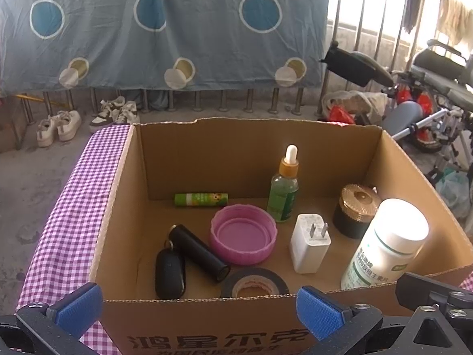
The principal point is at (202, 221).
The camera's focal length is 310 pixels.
**With axes x right, y up, z backward, give the vector in cm that goes from the camera to the pink lid.**
(4.5, -1.8, -31.4)

**The camera defines the axes x right, y up, z backward. What's the position of the white charger relative to it in cm?**
(10.0, -2.3, -26.3)

**Give me the signed offset of the black cylinder from the camera along each of the axes x right, y up, z backward, in cm.**
(0.0, -3.4, -28.9)

